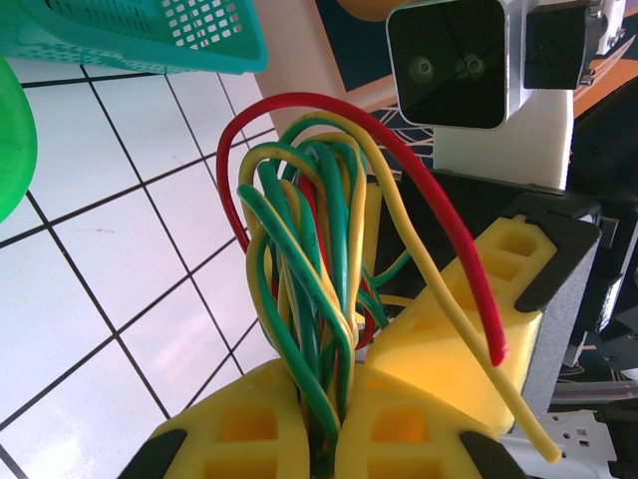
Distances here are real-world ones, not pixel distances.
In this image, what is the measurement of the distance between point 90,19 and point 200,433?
420mm

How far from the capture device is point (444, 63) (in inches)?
5.11

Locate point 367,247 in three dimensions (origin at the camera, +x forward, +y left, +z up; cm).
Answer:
(14.8, -1.9, -0.2)

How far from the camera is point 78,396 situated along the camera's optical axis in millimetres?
286

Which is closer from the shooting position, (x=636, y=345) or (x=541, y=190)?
(x=541, y=190)

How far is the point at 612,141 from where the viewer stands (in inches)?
6.65

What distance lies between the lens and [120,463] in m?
0.303

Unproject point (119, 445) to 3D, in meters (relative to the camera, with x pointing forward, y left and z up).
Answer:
(0.306, 0.155, -0.160)

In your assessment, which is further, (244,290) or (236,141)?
(236,141)

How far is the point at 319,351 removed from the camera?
75 millimetres

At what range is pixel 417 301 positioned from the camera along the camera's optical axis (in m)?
0.095

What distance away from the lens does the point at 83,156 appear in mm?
326

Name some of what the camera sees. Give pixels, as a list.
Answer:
- cables (309,230)

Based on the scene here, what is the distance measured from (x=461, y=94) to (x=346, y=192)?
79 millimetres

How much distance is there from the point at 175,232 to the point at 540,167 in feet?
1.123

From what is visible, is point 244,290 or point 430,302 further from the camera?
point 244,290

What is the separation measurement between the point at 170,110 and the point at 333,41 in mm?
297

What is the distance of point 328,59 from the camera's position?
609 millimetres
